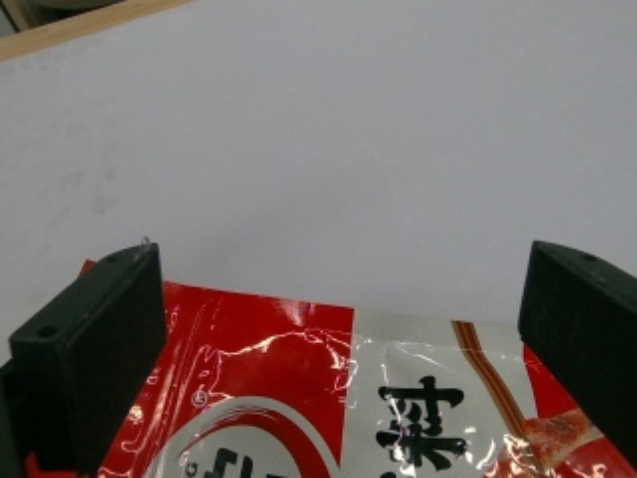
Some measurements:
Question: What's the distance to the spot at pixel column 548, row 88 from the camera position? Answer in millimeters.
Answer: Depth: 256 millimeters.

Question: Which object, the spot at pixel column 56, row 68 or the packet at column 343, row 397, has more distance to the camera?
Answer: The spot at pixel column 56, row 68 lies farther out.

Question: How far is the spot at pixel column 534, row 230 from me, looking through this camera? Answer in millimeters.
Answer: I'd say 195 millimeters.

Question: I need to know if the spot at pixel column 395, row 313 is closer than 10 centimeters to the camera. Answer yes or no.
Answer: No.

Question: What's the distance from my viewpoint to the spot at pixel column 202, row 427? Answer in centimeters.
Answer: Looks like 13.6 centimeters.

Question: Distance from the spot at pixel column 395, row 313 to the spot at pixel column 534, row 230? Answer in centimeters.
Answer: My estimate is 8.4 centimeters.

